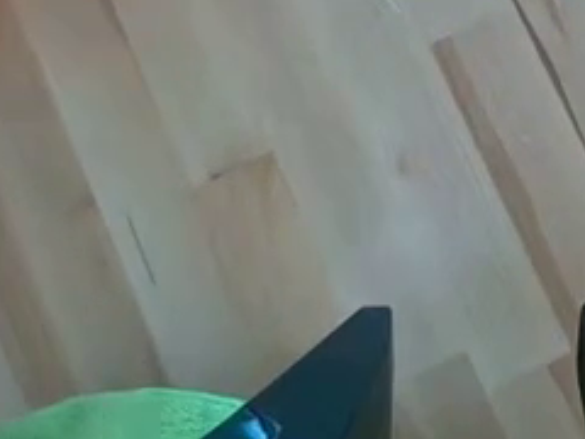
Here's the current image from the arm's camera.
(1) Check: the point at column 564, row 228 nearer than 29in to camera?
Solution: yes
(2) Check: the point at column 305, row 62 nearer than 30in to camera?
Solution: yes
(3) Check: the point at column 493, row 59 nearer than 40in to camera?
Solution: yes
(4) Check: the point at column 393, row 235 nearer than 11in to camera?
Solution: no
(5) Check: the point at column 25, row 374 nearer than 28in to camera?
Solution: yes
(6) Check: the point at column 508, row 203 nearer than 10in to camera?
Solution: no
